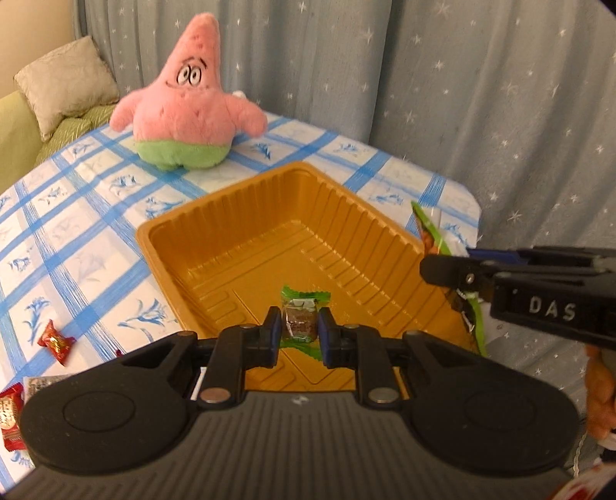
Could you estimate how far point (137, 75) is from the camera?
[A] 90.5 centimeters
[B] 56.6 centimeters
A
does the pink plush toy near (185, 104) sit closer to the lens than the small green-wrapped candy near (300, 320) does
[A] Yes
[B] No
B
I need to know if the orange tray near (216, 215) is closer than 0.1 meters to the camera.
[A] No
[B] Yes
A
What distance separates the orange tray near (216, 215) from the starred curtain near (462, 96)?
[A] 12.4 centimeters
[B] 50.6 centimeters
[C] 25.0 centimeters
B
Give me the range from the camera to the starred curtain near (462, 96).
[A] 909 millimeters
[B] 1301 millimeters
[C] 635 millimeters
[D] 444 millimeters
D
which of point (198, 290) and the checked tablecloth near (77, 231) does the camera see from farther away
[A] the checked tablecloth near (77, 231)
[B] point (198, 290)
A
